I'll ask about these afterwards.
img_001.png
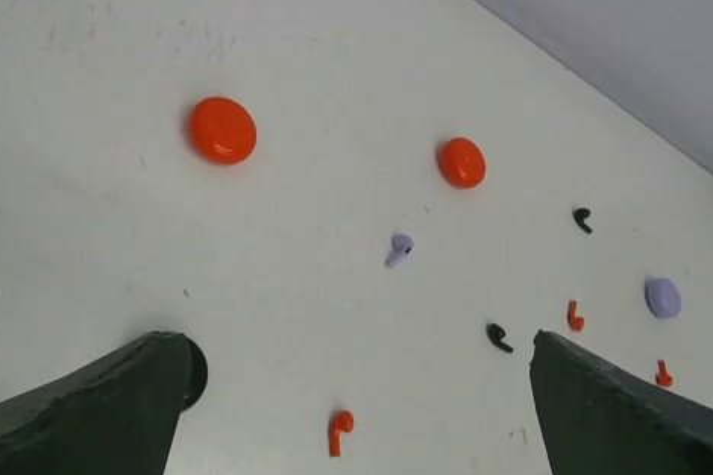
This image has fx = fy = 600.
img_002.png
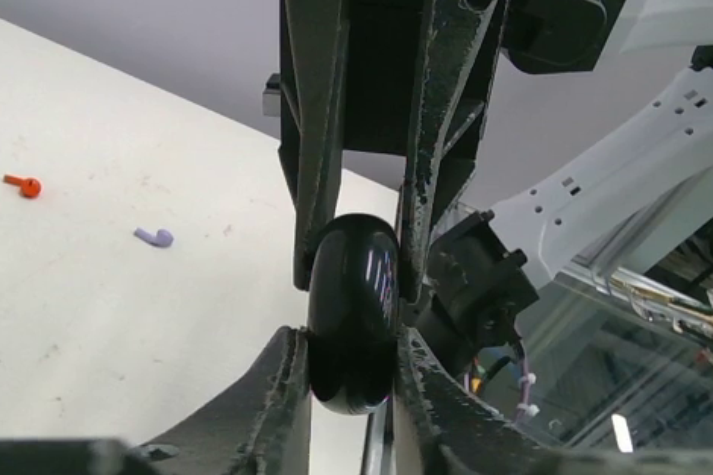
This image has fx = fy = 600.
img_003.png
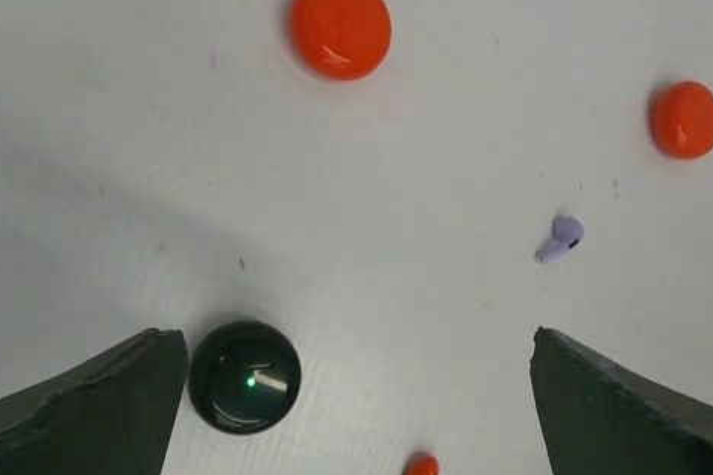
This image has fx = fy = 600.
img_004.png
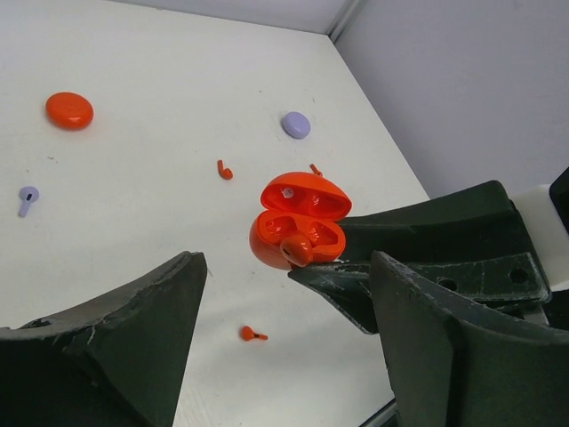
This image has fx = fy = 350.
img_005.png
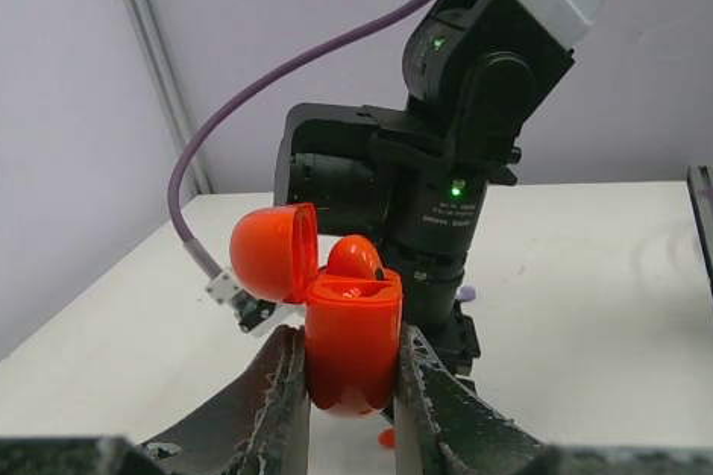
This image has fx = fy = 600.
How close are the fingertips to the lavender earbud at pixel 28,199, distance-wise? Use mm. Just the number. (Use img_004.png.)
334
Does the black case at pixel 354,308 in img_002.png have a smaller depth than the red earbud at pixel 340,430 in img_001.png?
yes
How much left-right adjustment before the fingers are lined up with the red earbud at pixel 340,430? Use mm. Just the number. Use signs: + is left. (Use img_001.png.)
+11
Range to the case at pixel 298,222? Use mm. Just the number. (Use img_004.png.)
172
